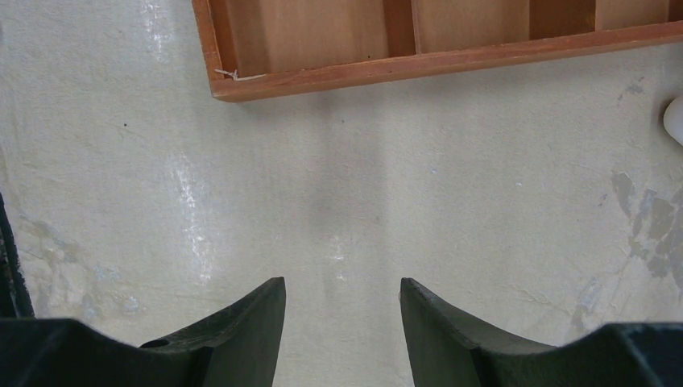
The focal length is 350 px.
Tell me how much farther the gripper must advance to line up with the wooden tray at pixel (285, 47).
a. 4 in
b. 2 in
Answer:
a
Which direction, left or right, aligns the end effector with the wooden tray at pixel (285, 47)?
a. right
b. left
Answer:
b
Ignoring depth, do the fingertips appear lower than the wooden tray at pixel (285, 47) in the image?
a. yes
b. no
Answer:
a
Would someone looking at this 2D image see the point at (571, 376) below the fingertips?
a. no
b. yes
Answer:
b
